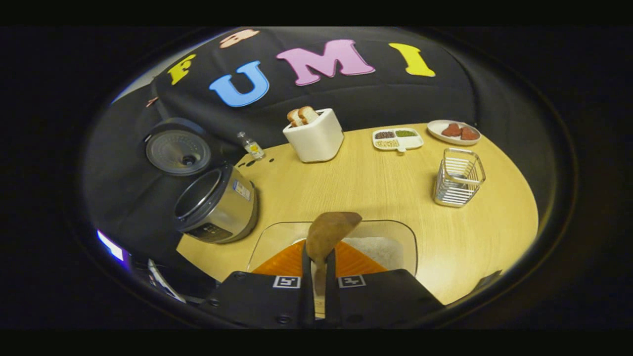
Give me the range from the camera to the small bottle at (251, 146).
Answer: Looks like 0.623 meters.
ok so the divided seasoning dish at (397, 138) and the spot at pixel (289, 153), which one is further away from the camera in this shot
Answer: The spot at pixel (289, 153) lies farther out.
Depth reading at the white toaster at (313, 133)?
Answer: I'd say 0.395 meters.
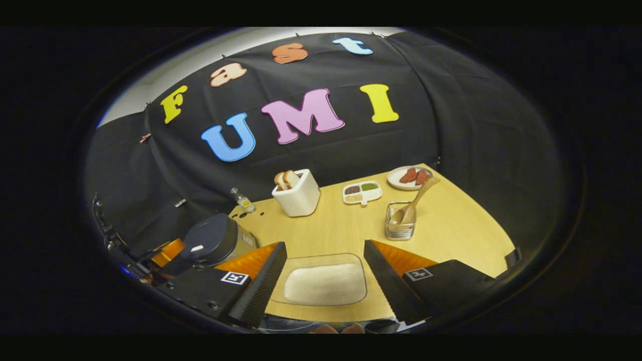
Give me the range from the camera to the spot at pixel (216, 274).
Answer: Looks like 0.063 meters.
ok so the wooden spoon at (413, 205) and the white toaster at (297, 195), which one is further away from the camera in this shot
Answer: The white toaster lies farther out.
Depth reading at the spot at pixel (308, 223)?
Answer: I'd say 0.564 meters.
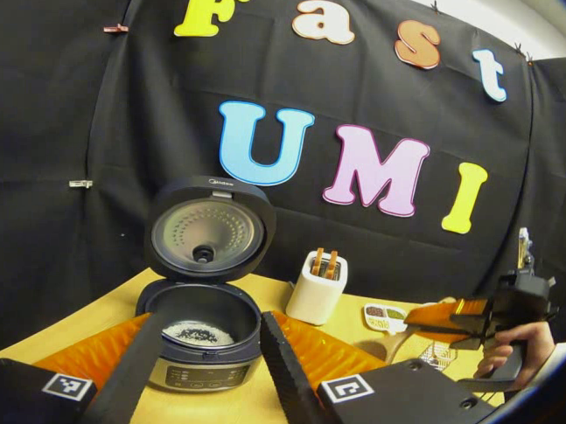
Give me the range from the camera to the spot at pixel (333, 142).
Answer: Looks like 0.955 meters.
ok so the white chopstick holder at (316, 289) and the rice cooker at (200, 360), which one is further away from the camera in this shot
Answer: The white chopstick holder lies farther out.
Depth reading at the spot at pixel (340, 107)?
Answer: I'd say 0.923 meters.
